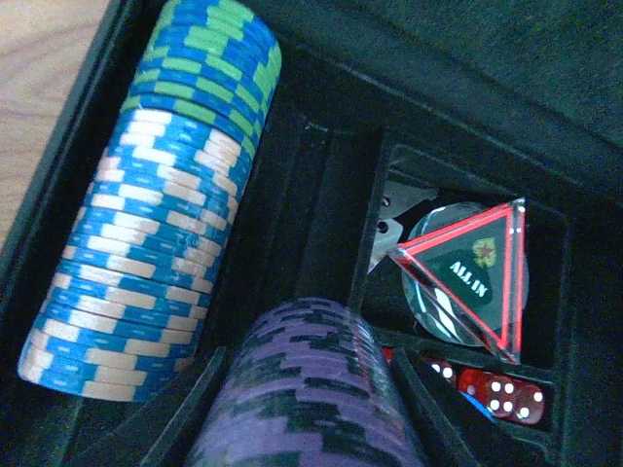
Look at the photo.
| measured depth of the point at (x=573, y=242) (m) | 0.20 |
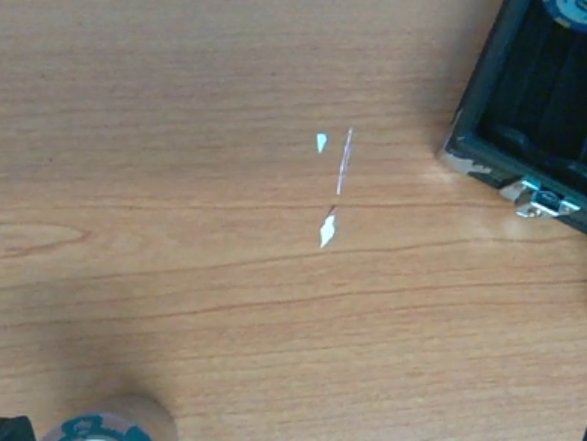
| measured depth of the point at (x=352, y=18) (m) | 0.27 |
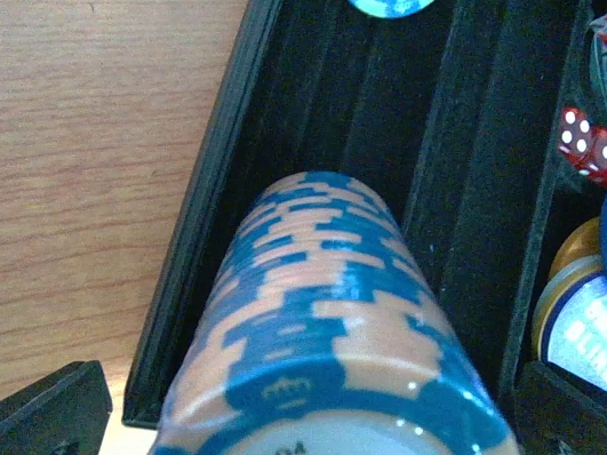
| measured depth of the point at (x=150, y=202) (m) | 0.11 |
